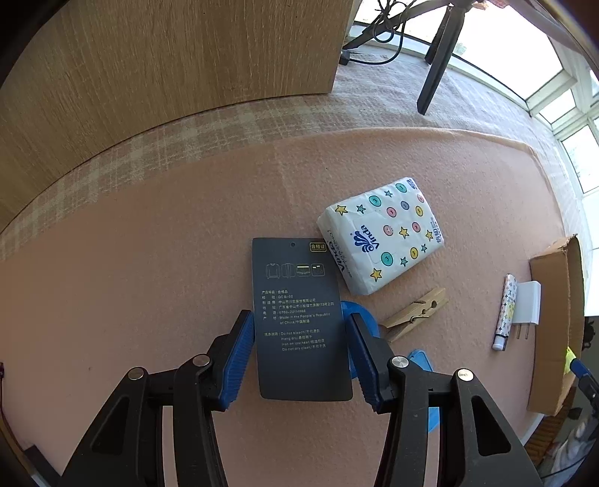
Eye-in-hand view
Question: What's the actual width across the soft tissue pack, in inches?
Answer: 2.1in

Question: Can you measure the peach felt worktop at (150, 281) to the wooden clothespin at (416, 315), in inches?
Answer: 7.0in

